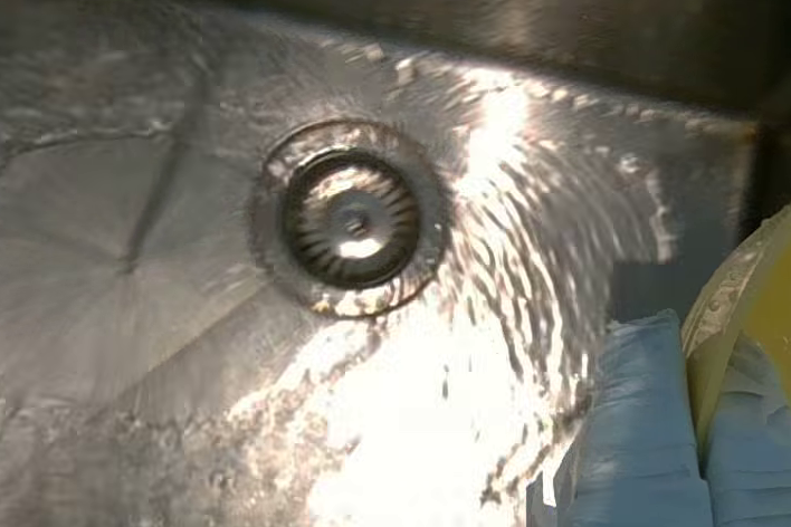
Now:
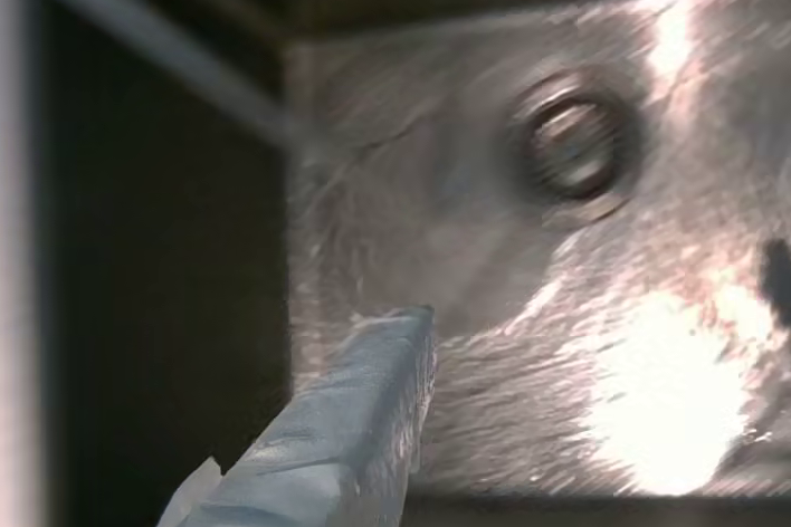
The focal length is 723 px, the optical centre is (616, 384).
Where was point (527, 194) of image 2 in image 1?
[277, 259]
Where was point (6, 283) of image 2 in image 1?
out of view
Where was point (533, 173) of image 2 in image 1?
[291, 233]
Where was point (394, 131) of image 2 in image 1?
[106, 122]
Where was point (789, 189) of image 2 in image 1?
[594, 339]
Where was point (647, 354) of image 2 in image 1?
[393, 489]
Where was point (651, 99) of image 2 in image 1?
[461, 190]
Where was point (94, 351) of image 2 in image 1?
out of view
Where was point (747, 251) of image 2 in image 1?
[534, 397]
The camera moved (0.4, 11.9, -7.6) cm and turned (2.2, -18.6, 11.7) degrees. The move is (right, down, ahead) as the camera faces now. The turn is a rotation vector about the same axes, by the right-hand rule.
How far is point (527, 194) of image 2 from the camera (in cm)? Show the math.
In image 1: (277, 259)
Lens distortion: small
Corrected for the turn = (277, 259) rotated by (-2.2, 18.6, -11.7) degrees = (519, 339)
Shift in y = 339 - 194 = 145 px
Pixels from centre = 339 - 384 = -45 px
Depth = (focal length * move down - pixels from centre * move ahead) / shift = (723 * 11.9 - (-45) * (-7.6)) / 145 = (8603.7 - 342) / 145 = 8261.7 / 145 = 57.0 cm
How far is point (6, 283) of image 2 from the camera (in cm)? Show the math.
In image 1: out of view, so can't triangulate
Depth by eye ~ 39.2 cm
